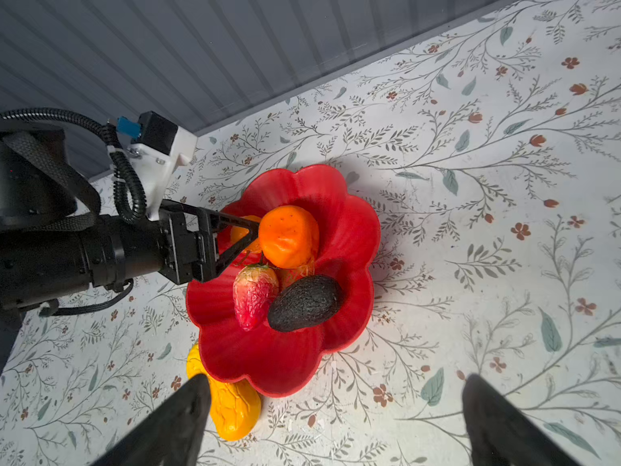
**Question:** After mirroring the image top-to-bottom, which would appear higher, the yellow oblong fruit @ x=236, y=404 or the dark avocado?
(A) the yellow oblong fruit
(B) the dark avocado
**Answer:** A

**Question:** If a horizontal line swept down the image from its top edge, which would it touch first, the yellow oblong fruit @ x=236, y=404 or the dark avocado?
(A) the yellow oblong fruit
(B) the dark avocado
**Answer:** B

